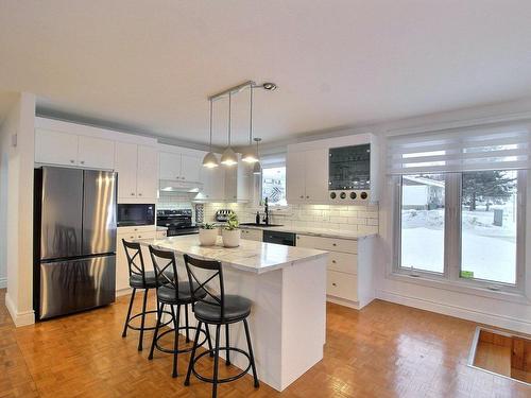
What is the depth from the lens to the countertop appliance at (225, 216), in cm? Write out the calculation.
Edges: (215, 213), (233, 213)
Physical size parallel to the image plane: about 36.4 cm
Size in pixels = 233 - 215 = 18 px
Focal length: about 290 px
Distance = focal length * physical size / size in pixels = 290 * 36.4 / 18 = 586.4 cm
